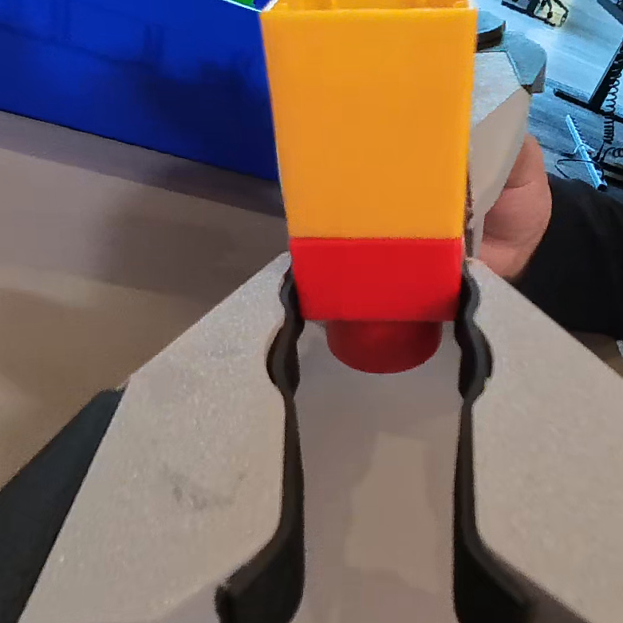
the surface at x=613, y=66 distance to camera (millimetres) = 3511
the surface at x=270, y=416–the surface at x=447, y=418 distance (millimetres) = 224
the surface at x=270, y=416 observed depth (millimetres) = 90
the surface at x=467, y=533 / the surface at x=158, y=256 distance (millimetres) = 282
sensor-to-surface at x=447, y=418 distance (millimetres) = 298
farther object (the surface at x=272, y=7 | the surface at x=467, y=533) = surface at x=272, y=7
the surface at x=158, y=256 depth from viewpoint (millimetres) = 333
